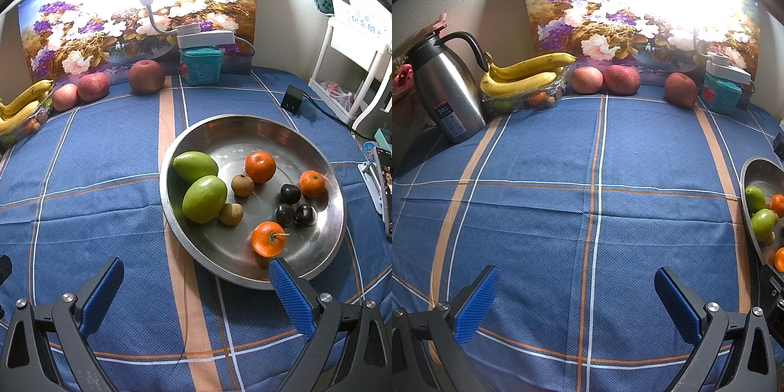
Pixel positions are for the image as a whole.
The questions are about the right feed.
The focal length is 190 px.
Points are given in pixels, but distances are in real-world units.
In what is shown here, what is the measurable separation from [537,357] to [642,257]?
164 mm

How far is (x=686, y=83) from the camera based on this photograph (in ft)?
0.940

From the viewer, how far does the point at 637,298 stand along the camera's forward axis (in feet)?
0.555

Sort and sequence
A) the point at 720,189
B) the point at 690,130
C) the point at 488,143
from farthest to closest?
the point at 488,143
the point at 690,130
the point at 720,189

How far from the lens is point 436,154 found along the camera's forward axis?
1.077ft

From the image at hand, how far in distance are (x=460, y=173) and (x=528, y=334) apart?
289 mm

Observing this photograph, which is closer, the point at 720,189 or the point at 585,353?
the point at 585,353

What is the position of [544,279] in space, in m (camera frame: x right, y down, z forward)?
(-0.048, 0.093, 0.185)

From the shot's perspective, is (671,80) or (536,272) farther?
(671,80)

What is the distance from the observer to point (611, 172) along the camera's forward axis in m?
0.254

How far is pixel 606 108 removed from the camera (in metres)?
0.331

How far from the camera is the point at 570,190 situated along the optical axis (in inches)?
9.56

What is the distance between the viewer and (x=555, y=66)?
0.311 metres

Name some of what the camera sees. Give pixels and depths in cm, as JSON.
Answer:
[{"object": "counter", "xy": [543, 169], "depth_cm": 26.5}]

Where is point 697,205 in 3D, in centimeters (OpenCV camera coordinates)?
(14.8, 0.9, 21.9)

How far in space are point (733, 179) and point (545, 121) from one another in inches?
13.79

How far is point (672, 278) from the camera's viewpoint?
0.288 ft

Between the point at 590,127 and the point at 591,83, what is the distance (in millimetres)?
123
